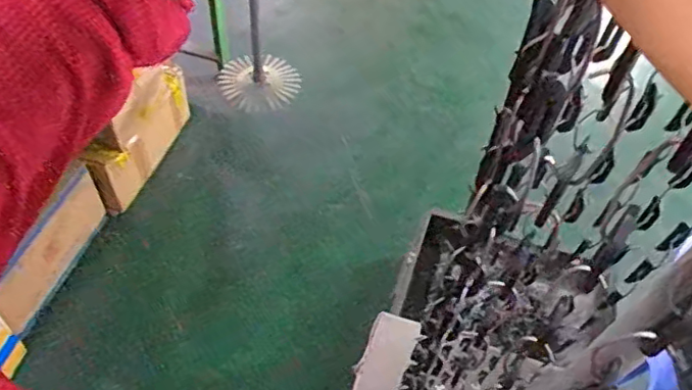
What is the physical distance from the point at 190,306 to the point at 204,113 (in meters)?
0.80

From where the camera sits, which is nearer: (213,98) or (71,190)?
(71,190)

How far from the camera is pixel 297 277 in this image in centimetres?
184.3

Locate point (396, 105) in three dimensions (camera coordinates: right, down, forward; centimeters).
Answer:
(17.9, -31.6, 212.2)

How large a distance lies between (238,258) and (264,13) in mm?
1122

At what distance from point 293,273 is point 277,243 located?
10.5cm

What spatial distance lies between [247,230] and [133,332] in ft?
1.40

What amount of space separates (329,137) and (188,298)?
0.80m

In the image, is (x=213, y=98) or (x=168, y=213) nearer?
(x=168, y=213)

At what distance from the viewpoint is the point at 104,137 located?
4.793ft

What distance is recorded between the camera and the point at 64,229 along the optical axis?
1493mm

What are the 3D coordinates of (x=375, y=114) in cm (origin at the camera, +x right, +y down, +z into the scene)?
(10.4, -28.5, 213.7)

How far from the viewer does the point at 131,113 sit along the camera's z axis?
1.68m

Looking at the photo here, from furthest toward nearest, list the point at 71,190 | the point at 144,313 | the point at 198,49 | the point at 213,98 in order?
the point at 213,98, the point at 198,49, the point at 144,313, the point at 71,190

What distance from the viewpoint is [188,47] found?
6.502 feet

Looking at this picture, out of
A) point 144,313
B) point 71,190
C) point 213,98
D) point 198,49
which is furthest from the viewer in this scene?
point 213,98

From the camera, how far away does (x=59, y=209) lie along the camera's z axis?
1.44 m

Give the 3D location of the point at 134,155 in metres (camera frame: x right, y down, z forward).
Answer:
(-0.607, -0.113, 1.718)

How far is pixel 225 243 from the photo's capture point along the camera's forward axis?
1780 millimetres

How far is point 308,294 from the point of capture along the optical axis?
6.055ft

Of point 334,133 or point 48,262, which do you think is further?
point 334,133

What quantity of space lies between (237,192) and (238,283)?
276 millimetres

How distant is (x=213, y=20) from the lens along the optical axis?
186.9 cm
